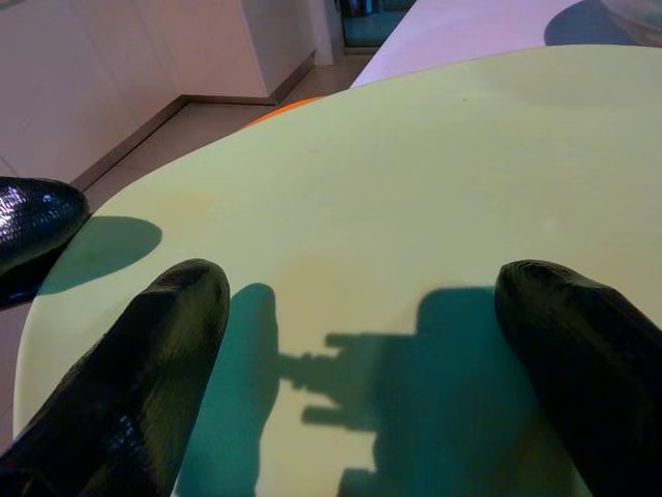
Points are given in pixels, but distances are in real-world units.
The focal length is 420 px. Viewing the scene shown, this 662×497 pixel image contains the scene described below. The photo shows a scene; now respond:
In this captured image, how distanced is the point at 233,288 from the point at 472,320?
0.069m

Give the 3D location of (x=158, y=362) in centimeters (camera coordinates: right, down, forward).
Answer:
(-2.6, 1.9, 6.4)

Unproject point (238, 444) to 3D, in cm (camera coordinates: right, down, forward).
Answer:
(-2.0, 4.6, 9.3)

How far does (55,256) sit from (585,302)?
14.6cm

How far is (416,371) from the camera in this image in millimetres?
98

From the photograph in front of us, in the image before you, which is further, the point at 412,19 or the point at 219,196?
the point at 412,19

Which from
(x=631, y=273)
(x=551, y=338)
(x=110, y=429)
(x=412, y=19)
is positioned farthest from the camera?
(x=412, y=19)

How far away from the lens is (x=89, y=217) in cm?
14.3

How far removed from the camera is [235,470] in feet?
0.293

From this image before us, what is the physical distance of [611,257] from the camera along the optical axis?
10.7cm

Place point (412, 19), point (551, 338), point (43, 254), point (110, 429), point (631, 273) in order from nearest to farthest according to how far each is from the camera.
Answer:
point (110, 429) < point (551, 338) < point (631, 273) < point (43, 254) < point (412, 19)

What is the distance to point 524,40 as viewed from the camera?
0.255m

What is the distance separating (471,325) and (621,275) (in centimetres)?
4.0

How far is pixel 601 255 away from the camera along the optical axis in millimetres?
108

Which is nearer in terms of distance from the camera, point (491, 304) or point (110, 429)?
point (110, 429)

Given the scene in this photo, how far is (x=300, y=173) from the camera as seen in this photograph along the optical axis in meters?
0.153

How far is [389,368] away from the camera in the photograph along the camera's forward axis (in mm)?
100

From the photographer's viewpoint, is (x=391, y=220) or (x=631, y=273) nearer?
(x=631, y=273)

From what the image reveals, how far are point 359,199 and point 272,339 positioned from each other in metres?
0.057

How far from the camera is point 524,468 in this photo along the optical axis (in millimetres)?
82

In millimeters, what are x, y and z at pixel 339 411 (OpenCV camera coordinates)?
(3, 39, 95)

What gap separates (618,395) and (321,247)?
8.5 cm
